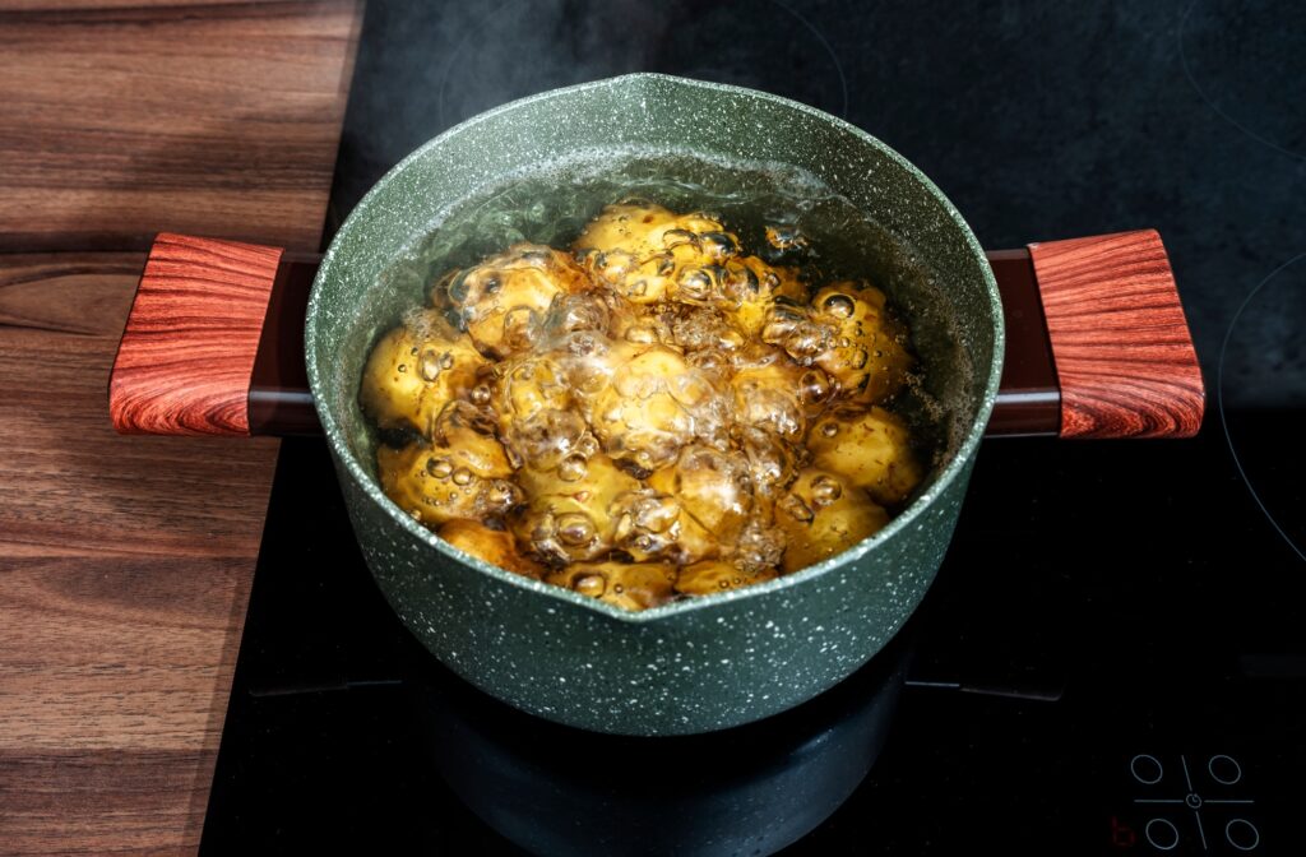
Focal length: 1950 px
[request] Let me know the depth of the spot at [796, 462].
[reply] 0.617 m
[request] is the pot rim near [702, 600] closer than 1.1 m to the camera
Write 1 for yes and 0 for no.
[reply] 1
[request] Estimate the camera's range to the spot at [151, 329].
[reply] 0.621 m
[request] Can you tell how far the spot at [1122, 589] is from the camera?
[reply] 0.663 m
[request] please estimate depth for the spot at [873, 217]
[reply] 0.654 m
